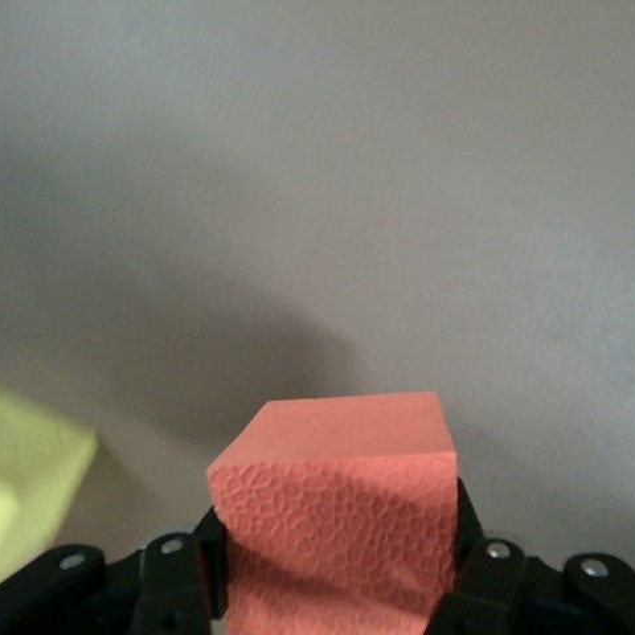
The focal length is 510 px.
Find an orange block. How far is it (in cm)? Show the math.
Pixel: (334, 490)
Edge pixels: (217, 513), (455, 513)
Apparent span = 455 − 217 = 238 px
Real span ≈ 5.8 cm
Distance from the camera = focal length × real span ÷ apparent span = 510 × 5.8 ÷ 238 = 12.4 cm
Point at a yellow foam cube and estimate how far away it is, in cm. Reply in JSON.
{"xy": [23, 459], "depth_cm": 21.1}
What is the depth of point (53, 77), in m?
0.217
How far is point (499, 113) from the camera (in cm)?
23.3
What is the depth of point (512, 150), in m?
0.236
